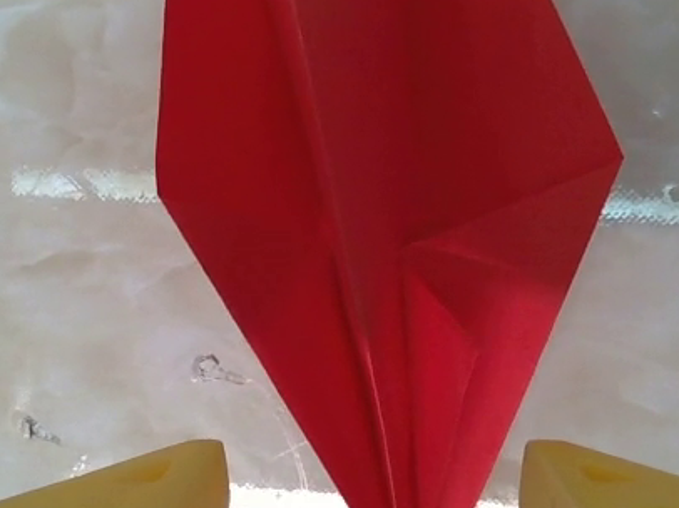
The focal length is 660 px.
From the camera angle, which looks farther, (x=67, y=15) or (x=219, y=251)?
(x=67, y=15)

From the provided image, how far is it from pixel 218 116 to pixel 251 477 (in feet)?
0.324

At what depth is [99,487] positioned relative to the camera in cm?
7.7

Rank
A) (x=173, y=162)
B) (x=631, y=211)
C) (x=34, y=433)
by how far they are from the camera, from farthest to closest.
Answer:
(x=34, y=433) > (x=631, y=211) > (x=173, y=162)

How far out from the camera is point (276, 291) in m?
0.125

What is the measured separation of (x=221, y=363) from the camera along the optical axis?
17.2 cm

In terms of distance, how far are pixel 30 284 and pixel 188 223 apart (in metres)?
0.076

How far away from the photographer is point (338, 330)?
12.6 centimetres

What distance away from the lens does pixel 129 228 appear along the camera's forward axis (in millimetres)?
170

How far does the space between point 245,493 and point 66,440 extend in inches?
1.98

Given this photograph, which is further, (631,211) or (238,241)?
(631,211)

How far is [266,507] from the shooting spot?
17.6 cm

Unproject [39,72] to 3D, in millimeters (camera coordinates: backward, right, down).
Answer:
(-167, -76, -46)

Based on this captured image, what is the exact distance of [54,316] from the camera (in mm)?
176

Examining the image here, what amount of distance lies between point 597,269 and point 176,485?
11.5 cm

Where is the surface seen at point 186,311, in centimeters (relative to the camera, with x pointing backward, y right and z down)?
(-17.1, -3.9, 1.5)

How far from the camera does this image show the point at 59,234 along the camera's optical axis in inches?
6.81

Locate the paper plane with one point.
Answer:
(372,149)
